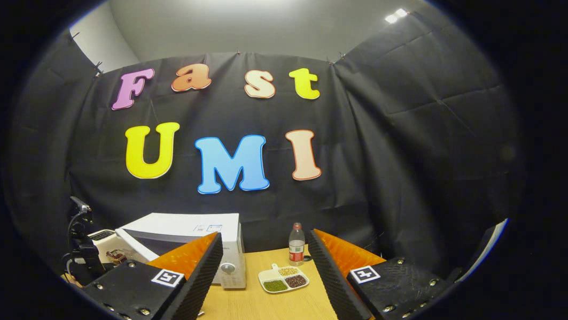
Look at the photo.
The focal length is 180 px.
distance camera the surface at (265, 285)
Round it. 41 cm.
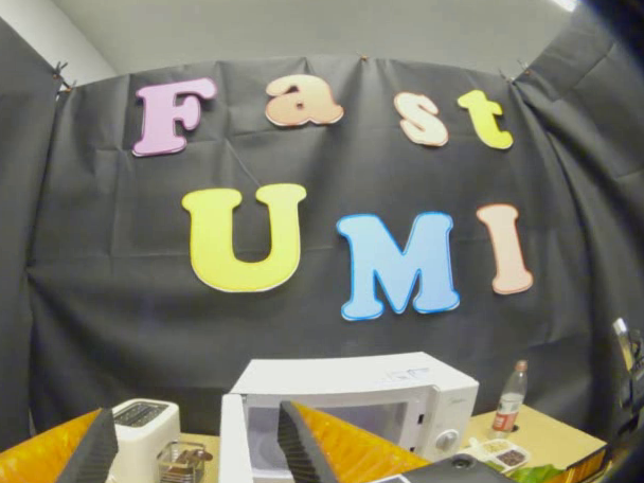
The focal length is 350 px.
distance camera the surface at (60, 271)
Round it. 75 cm.
